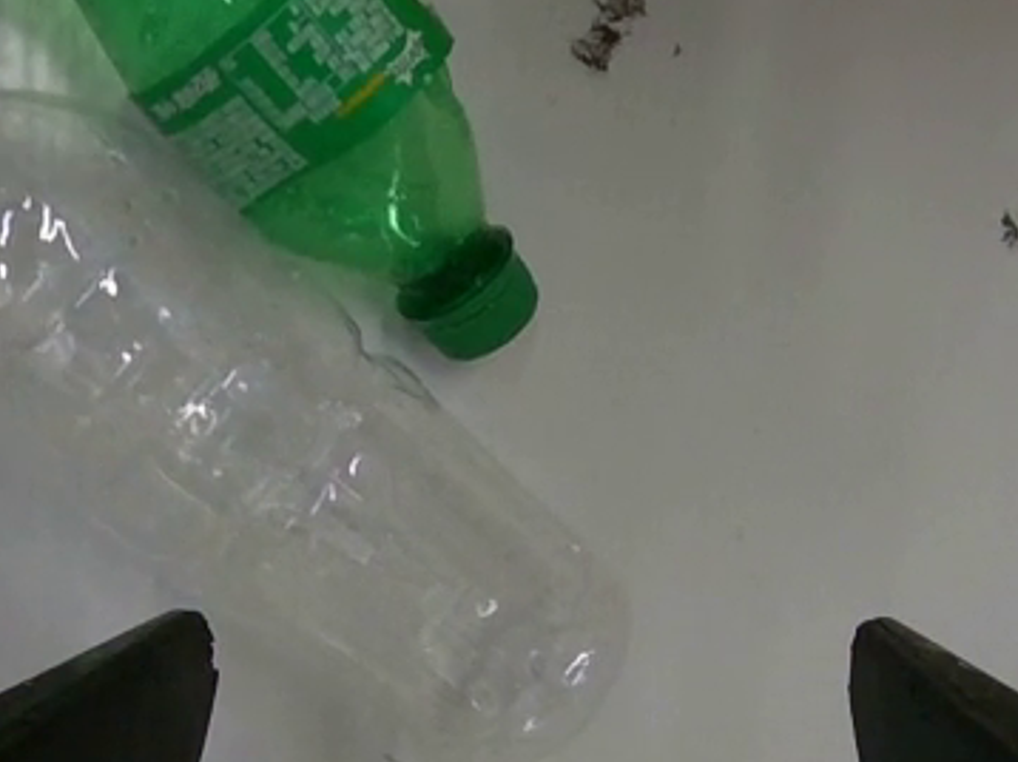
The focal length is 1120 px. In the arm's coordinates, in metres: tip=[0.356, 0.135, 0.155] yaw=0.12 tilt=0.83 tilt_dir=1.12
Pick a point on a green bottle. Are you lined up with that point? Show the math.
Green bottle: at (274, 9)
Where the gripper would land if it went straight down: (251, 477)
Gap right in the image ≈ -0.006 m, after correcting for the viewing angle (in raw pixels, the point is right of the landing spot)
Gap up in the image ≈ 0.094 m
Image right, in the arm's axes = (cos(yaw), sin(yaw)) = (cos(0.12), sin(0.12)) = (0.993, 0.120)
Image up, in the arm's axes = (-sin(yaw), cos(yaw)) = (-0.120, 0.993)
Move = gap right × image right + gap up × image up = -0.006 × (0.993, 0.120) + 0.094 × (-0.120, 0.993) = (-0.017, 0.093) m
Target = tip + move = (0.356, 0.135) + (-0.017, 0.093) = (0.339, 0.228) m
Length of the move = √((-0.017)² + 0.093²) = 0.095 m
Lined up (within 0.02 m)? 0.095 ≥ 0.02, so no
